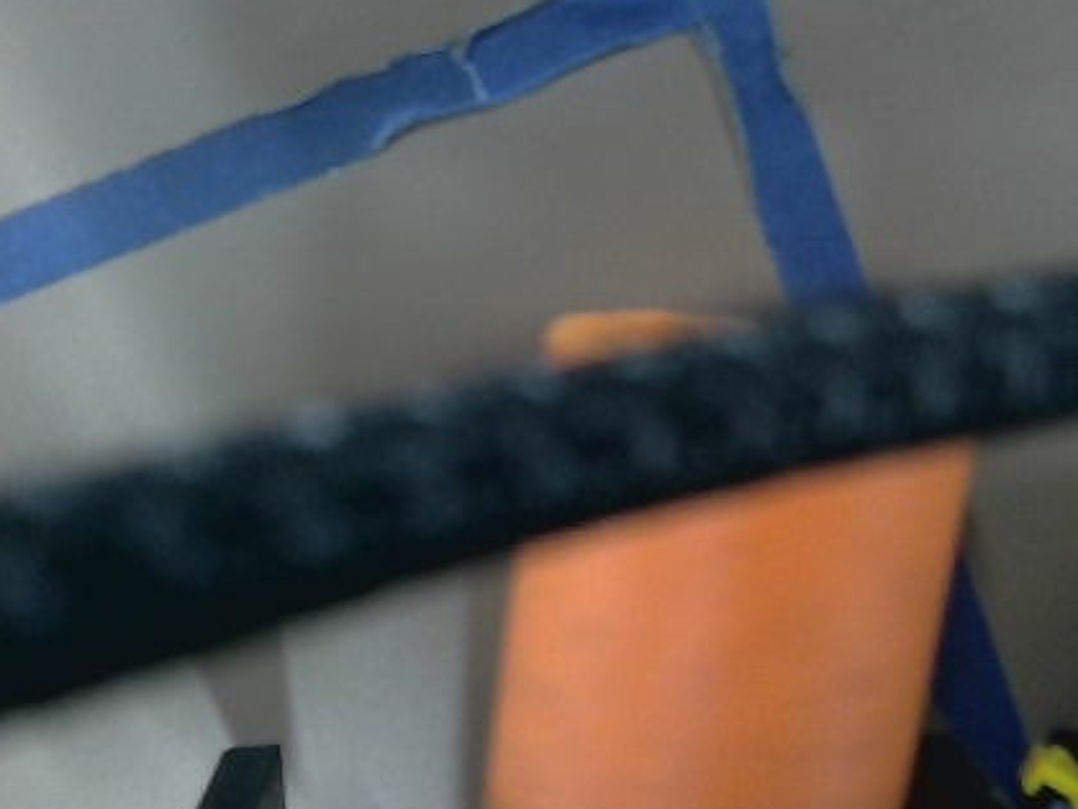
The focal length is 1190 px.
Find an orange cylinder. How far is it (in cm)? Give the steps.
Pixel: (719, 656)
Endpoints: (502, 680), (918, 732)
Apparent size = √((918 - 502)² + (732 - 680)²) = 419 px
True size ≈ 4.6 cm
Depth = focal length × true size / apparent size = 1190 × 4.6 / 419 = 13.1 cm
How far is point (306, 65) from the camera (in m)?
0.150
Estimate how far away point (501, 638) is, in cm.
16.5
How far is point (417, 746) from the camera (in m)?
0.167
